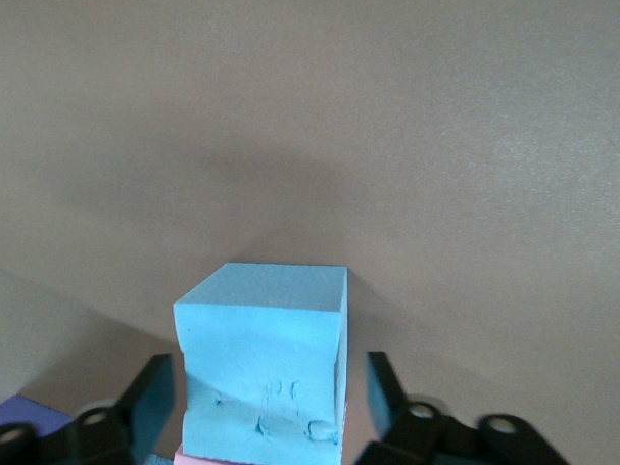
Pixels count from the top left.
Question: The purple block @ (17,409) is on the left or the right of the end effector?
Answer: left

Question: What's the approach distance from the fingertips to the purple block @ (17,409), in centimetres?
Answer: 5.1

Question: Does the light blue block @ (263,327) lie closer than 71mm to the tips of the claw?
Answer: yep

